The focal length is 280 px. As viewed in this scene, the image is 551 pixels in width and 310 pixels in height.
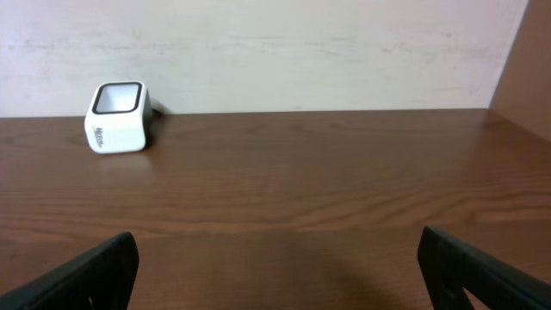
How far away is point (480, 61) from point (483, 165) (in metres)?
0.275

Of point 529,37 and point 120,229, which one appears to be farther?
point 529,37

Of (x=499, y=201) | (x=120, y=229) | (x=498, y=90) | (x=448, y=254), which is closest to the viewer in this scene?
(x=448, y=254)

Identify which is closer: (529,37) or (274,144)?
(274,144)

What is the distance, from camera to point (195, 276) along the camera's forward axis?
10.47 inches

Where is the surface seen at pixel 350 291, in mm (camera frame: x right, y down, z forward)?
(71, 125, 253)

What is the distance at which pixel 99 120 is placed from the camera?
0.427 metres

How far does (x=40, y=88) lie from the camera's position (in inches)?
21.80

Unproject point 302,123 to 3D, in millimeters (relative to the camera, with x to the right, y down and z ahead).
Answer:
(59, -60, 556)

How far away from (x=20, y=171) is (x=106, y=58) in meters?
0.247

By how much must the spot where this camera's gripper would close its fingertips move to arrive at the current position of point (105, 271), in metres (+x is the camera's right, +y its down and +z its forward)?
(-0.046, -0.002, -0.018)

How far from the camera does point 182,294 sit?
251mm

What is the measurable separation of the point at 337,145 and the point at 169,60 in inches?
14.12

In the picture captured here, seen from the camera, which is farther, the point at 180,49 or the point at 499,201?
the point at 180,49

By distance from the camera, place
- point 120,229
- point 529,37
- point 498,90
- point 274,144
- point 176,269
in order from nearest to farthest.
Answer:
1. point 176,269
2. point 120,229
3. point 274,144
4. point 529,37
5. point 498,90

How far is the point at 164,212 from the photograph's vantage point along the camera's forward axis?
341 millimetres

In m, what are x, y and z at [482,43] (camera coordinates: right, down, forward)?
(0.420, -0.221, 0.554)

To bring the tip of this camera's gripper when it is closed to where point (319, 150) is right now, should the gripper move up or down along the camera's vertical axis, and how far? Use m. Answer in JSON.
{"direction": "up", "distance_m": 0.041}

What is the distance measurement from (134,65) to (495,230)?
24.64 inches

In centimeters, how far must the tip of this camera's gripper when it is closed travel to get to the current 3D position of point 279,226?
23.2

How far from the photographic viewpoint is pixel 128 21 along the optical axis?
1.648 feet

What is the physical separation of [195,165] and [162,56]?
25.1 centimetres

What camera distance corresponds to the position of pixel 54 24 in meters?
0.499

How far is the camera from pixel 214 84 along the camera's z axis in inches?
22.38

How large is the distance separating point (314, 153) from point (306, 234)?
0.576 feet

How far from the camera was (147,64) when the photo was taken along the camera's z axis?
21.29 inches

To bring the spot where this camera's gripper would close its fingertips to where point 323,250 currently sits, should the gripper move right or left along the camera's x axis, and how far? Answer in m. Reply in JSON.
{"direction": "right", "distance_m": 0.053}
